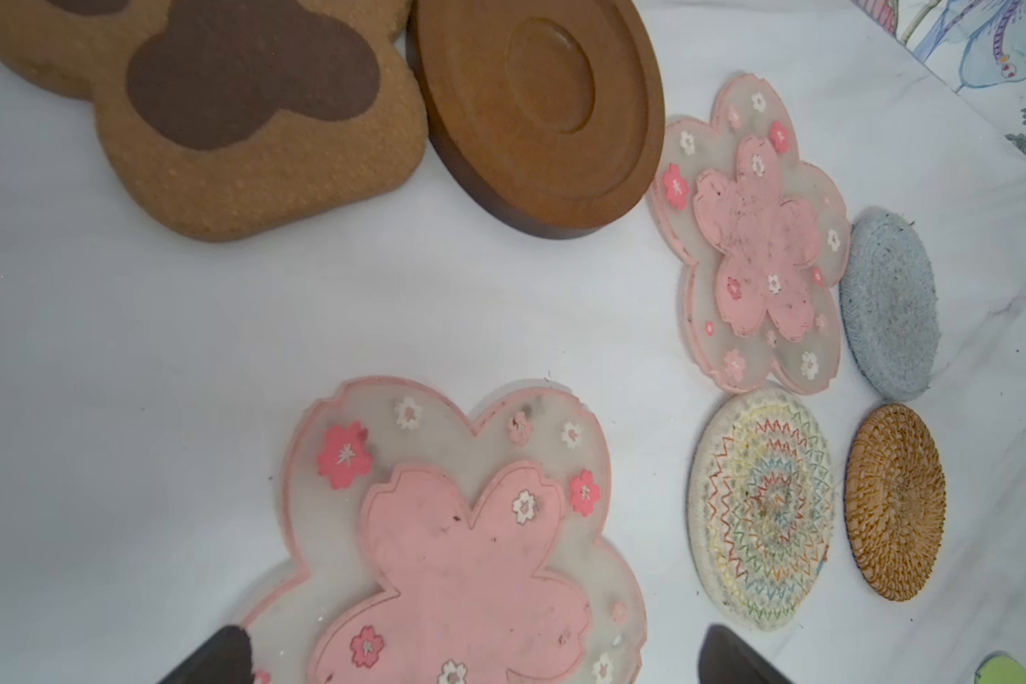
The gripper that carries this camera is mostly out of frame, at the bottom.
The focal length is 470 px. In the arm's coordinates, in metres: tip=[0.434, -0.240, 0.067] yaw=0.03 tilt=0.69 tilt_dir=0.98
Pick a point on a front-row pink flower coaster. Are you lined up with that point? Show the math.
Front-row pink flower coaster: pixel (447, 633)
Where the gripper would land if lowered straight down: (391, 581)
Error right in the image ≈ 0.019 m
Error up in the image ≈ -0.019 m
Image right, in the arm's axes = (cos(yaw), sin(yaw)) = (cos(0.03), sin(0.03)) = (1.000, 0.030)
Image up, in the arm's axes = (-sin(yaw), cos(yaw)) = (-0.030, 1.000)
Move = error right * image right + error up * image up = 0.019 * (1.000, 0.030) + (-0.019) * (-0.030, 1.000) = (0.020, -0.018) m
Target = tip + move = (0.434, -0.240) + (0.020, -0.018) = (0.454, -0.258) m
Distance to move = sqrt(0.020^2 + (-0.018)^2) = 0.027 m
Lined up (within 0.02 m)? 0.027 >= 0.02, so no
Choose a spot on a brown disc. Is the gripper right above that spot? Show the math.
Brown disc: pixel (534, 64)
Where the gripper would land if lowered straight down: (391, 581)
Error right in the image ≈ 0.050 m
Error up in the image ≈ 0.170 m
Image right, in the arm's axes = (cos(yaw), sin(yaw)) = (cos(0.03), sin(0.03)) = (1.000, 0.030)
Image up, in the arm's axes = (-sin(yaw), cos(yaw)) = (-0.030, 1.000)
Move = error right * image right + error up * image up = 0.050 * (1.000, 0.030) + 0.170 * (-0.030, 1.000) = (0.045, 0.172) m
Target = tip + move = (0.434, -0.240) + (0.045, 0.172) = (0.479, -0.068) m
Distance to move = sqrt(0.045^2 + 0.172^2) = 0.178 m
Lined up (within 0.02 m)? 0.178 >= 0.02, so no
